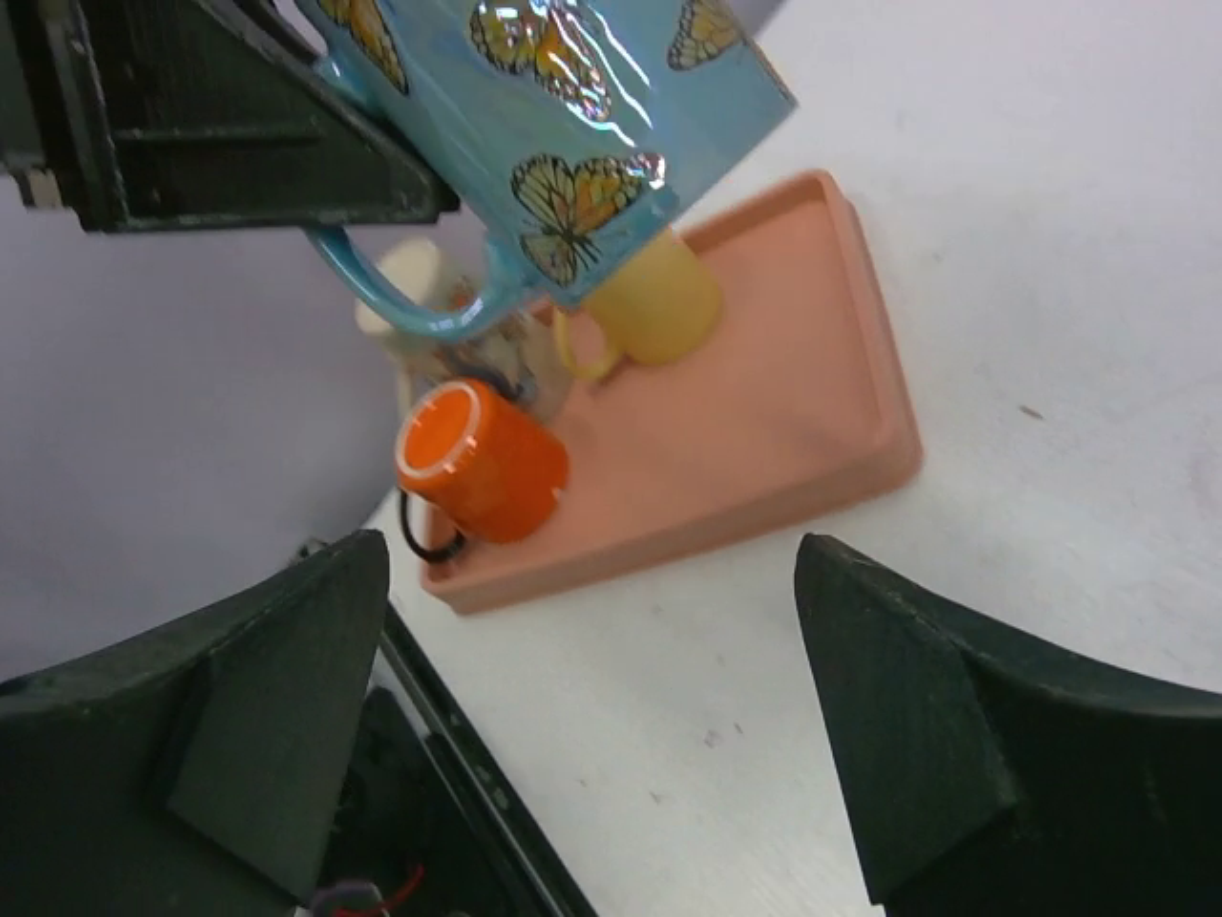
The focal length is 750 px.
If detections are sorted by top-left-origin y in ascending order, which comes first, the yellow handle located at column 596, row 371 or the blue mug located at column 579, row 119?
The blue mug
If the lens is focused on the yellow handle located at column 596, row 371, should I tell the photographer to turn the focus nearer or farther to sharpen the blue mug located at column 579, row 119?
Nearer
